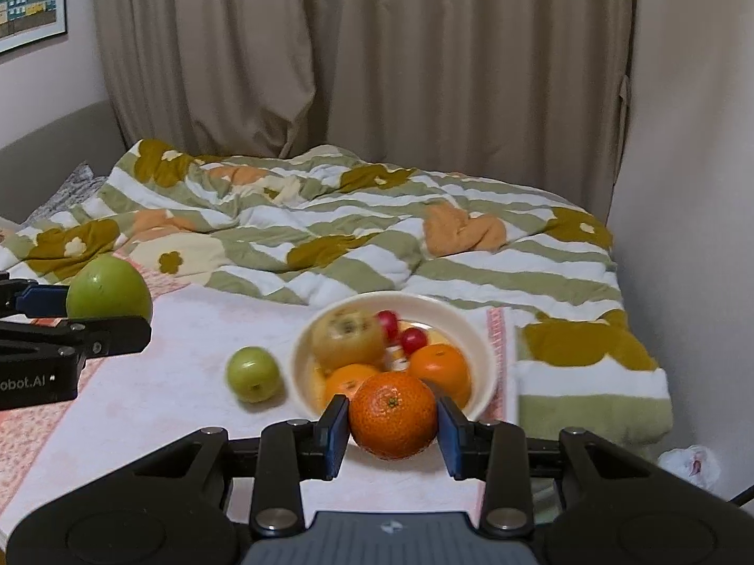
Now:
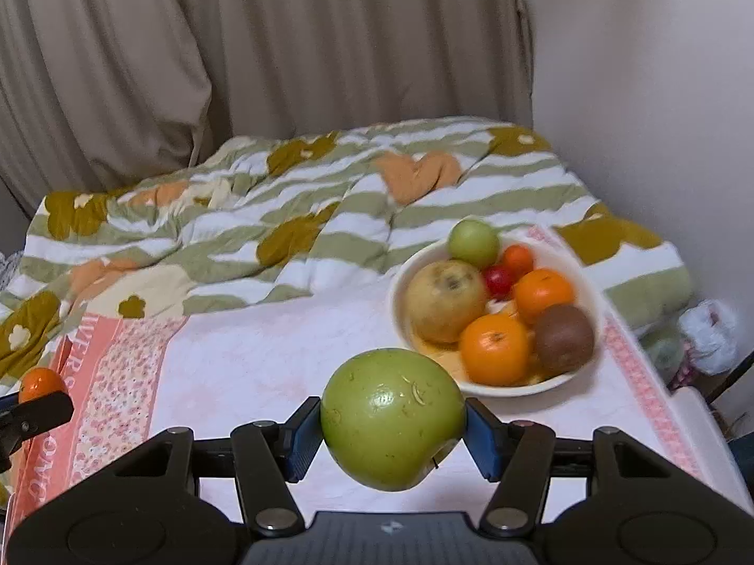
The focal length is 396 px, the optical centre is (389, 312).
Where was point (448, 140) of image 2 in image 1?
[511, 207]
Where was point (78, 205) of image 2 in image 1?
[165, 158]
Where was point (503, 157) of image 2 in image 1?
[553, 238]
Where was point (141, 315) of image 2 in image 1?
[174, 270]
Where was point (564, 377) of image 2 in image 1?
hidden
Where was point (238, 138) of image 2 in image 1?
[329, 147]
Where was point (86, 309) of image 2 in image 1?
[135, 248]
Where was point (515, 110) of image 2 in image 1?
[594, 197]
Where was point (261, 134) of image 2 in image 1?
[351, 149]
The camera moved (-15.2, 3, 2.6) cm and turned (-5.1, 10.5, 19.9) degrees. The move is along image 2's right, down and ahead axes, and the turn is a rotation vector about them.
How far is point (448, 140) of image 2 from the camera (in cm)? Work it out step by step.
Same point in image 1: (511, 207)
Lens distortion: too large to triangulate
Depth by eye ≈ 106.0 cm
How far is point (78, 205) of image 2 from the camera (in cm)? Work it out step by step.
Same point in image 1: (165, 158)
Lens distortion: too large to triangulate
Depth by eye ≈ 85.7 cm
